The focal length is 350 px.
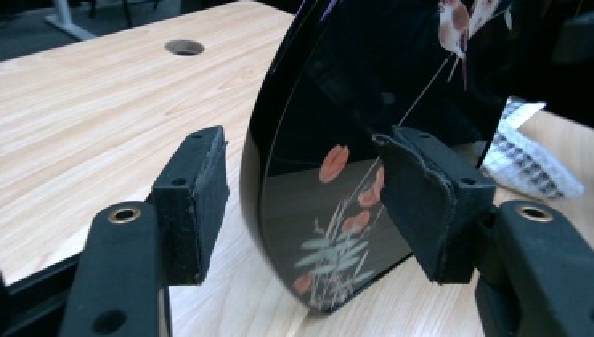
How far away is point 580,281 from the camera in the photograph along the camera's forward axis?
5.5 centimetres

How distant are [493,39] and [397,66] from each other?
0.08 m

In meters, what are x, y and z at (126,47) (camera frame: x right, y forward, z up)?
(-0.210, 0.415, 0.149)

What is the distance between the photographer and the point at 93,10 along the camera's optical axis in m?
1.96

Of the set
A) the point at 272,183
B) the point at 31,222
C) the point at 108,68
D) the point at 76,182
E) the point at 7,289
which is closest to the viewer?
the point at 7,289

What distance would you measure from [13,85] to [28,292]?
0.35 meters

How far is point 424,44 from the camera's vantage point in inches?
5.53

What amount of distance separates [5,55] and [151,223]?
6.364 ft

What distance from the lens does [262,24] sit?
551 millimetres

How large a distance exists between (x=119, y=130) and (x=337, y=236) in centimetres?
22.6

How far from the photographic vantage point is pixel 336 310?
8.39 inches

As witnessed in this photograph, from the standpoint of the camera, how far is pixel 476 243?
78 millimetres

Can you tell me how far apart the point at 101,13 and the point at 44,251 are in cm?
224.5

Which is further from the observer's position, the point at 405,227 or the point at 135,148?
the point at 135,148

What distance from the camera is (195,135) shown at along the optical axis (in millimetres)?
102

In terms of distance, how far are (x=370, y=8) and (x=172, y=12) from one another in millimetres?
2341

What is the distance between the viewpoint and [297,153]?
0.12m

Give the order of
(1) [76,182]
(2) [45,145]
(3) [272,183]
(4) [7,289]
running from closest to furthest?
(4) [7,289]
(3) [272,183]
(1) [76,182]
(2) [45,145]

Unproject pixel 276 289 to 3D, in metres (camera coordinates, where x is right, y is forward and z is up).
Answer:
(-0.013, 0.216, -0.075)

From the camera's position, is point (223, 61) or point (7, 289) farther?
point (223, 61)

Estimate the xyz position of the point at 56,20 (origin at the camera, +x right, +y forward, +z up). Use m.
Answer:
(-1.248, 1.735, 0.772)

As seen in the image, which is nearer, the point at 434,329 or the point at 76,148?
the point at 434,329

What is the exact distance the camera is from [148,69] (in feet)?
1.26
